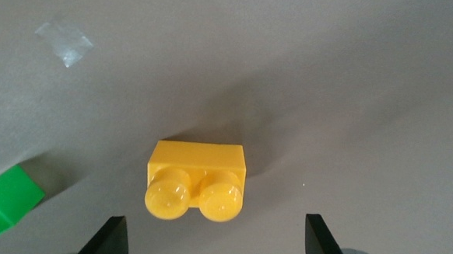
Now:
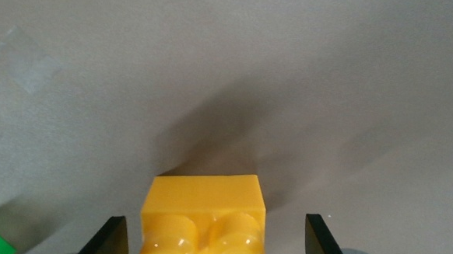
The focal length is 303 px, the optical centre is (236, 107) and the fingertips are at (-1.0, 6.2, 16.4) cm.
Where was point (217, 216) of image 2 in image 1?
[207, 171]
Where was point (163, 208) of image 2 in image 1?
[165, 163]
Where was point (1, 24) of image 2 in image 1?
[48, 8]
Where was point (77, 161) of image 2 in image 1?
[100, 124]
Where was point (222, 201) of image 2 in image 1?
[212, 161]
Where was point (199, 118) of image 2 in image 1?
[202, 95]
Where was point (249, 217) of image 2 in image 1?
[233, 174]
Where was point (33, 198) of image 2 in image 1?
[62, 152]
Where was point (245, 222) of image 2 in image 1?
[229, 177]
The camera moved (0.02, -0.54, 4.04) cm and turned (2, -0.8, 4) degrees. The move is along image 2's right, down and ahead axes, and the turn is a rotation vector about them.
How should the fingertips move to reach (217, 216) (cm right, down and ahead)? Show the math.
Match in image 1: (207, 171)
Lens distortion: small
With the camera's turn undone = (207, 171) rotated by (-2, 0.8, -4) degrees = (216, 184)
Parallax in y = 184 − 216 = -32 px
Pixels from centre = 184 − 107 = 77 px
Depth = (focal length × move down − pixels from centre × move ahead) / parallax = (303 × (-0.54) − 77 × 4.04) / (-32) = (-163.62 − 311.08) / (-32) = -474.7 / (-32) = 14.8 cm
Right of the camera = (x − centre x) × depth / focal length = (217 − 236) × 14.8 / 303 = -0.9 cm
Down from the camera = (y − centre y) × depth / focal length = (216 − 107) × 14.8 / 303 = 5.3 cm
From the fingertips = (right, down, depth) − fingertips = (-0.9, 5.3, 14.8) − (-1.0, 6.2, 16.4) = (0.1, -0.9, -1.6) cm
If I closed now, would that point be between the fingertips? yes
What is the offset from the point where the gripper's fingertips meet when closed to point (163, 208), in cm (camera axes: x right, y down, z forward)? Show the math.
Match in image 1: (165, 163)
Lens distortion: small
With the camera's turn undone = (165, 163) rotated by (-2, 0.8, -4) degrees = (173, 179)
Parallax in y = 179 − 208 = -29 px
Pixels from centre = 179 − 107 = 72 px
Depth = (focal length × move down − pixels from centre × move ahead) / parallax = (303 × (-0.54) − 72 × 4.04) / (-29) = (-163.62 − 290.88) / (-29) = -454.5 / (-29) = 15.7 cm
Right of the camera = (x − centre x) × depth / focal length = (163 − 236) × 15.7 / 303 = -3.8 cm
Down from the camera = (y − centre y) × depth / focal length = (208 − 107) × 15.7 / 303 = 5.2 cm
From the fingertips = (right, down, depth) − fingertips = (-3.8, 5.2, 15.7) − (-1.0, 6.2, 16.4) = (-2.8, -1.0, -0.7) cm
If I closed now, would that point be between the fingertips? maybe
